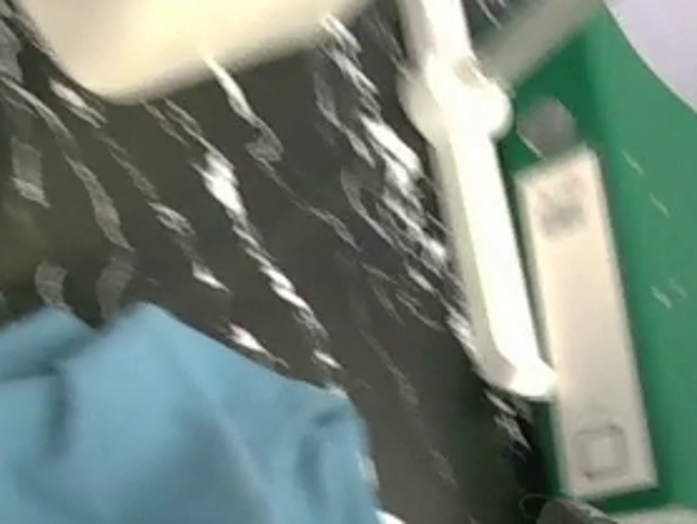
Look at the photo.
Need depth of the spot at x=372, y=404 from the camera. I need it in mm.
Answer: About 485 millimetres
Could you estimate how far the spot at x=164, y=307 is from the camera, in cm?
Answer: About 43.4 centimetres
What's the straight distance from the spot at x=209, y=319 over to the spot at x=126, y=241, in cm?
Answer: About 5.1 centimetres
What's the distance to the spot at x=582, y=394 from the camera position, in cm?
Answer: About 52.3 centimetres
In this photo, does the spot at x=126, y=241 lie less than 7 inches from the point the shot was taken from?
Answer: Nope
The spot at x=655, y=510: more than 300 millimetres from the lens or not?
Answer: Yep
